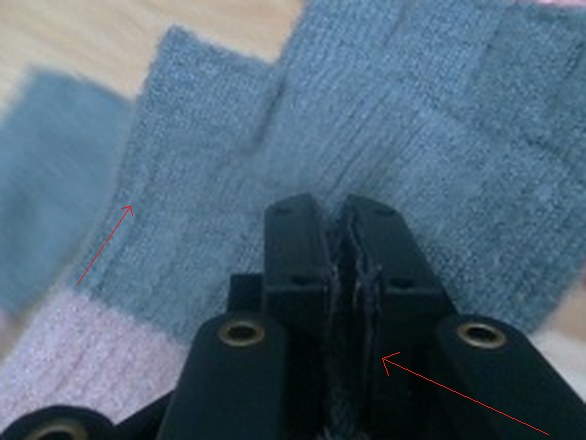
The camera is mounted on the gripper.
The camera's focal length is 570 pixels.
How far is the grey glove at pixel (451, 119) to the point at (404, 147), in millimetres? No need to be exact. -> 11 millimetres.
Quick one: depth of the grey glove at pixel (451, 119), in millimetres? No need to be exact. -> 119 millimetres.
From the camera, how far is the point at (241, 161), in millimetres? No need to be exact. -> 128 millimetres.
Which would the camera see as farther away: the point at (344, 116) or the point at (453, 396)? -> The point at (344, 116).
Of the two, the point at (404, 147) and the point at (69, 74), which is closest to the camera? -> The point at (404, 147).
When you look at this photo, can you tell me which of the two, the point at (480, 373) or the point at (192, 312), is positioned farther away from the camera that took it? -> The point at (192, 312).
